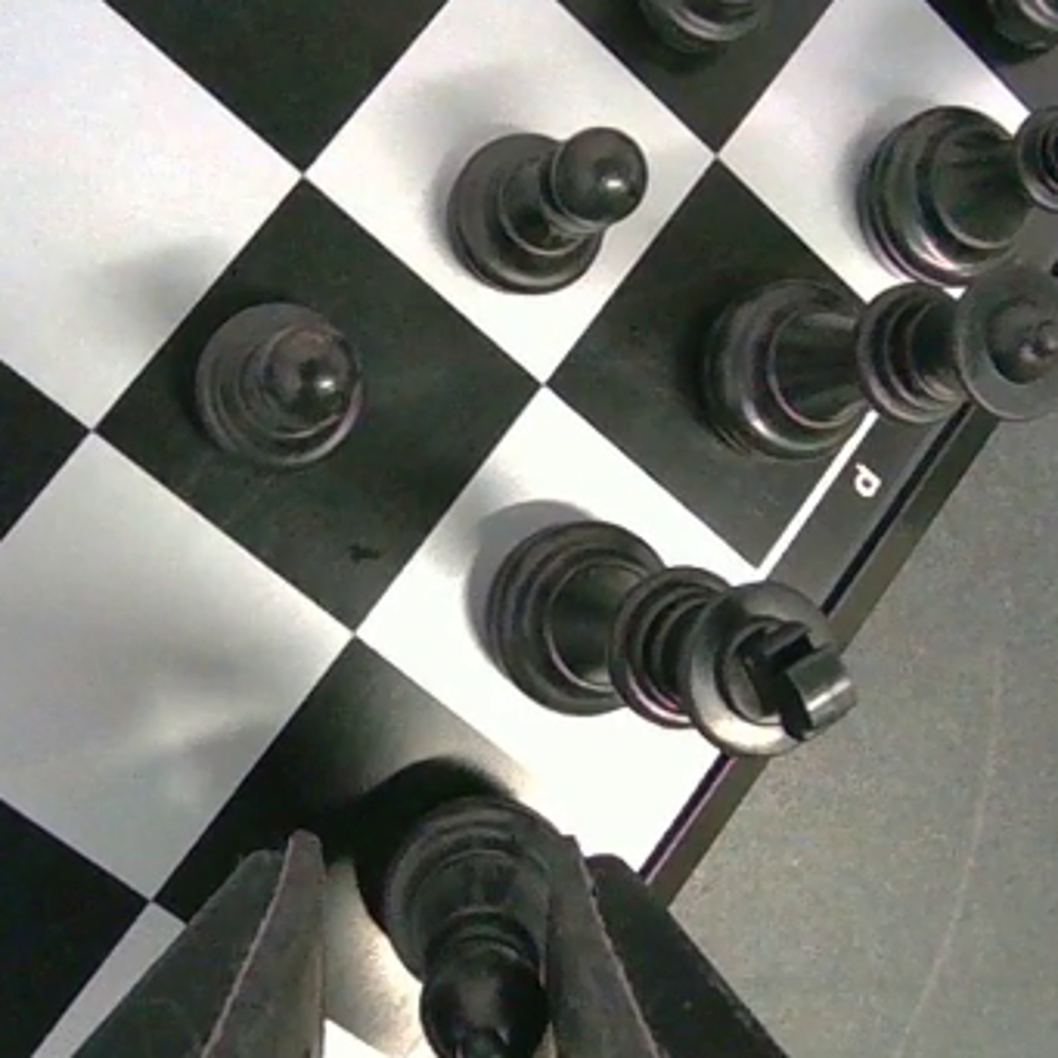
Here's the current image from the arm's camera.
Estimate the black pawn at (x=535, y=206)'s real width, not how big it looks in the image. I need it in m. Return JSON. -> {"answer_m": 0.015}
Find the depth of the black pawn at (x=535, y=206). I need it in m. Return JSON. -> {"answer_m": 0.112}
